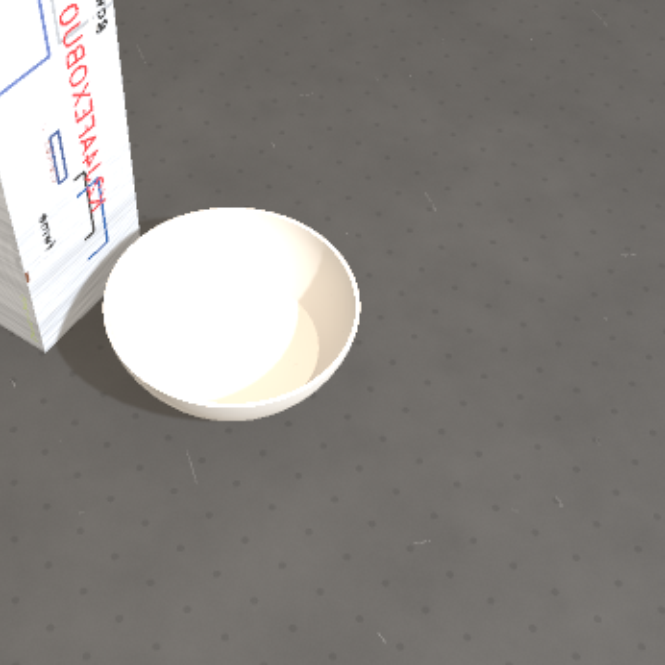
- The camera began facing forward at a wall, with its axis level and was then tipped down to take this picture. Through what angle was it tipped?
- 52°
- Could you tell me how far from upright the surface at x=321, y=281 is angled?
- 26°
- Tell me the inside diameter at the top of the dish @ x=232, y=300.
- 107 mm
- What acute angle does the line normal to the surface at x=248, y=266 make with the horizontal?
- 33°
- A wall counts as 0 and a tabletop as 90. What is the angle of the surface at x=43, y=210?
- 0°
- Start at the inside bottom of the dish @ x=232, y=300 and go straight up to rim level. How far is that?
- 32 mm
